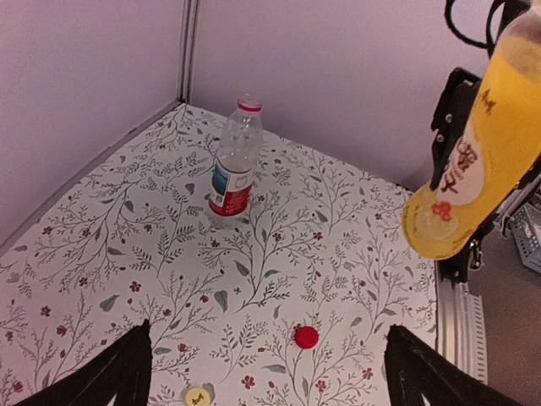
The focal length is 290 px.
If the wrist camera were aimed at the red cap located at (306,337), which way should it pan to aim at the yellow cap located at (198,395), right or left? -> Left
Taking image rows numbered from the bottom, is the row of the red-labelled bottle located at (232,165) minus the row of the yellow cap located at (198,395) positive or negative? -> Positive
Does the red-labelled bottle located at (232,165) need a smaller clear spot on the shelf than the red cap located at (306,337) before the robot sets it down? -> No
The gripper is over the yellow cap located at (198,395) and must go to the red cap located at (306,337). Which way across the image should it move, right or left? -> Right
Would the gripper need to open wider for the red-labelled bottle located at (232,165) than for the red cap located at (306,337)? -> Yes
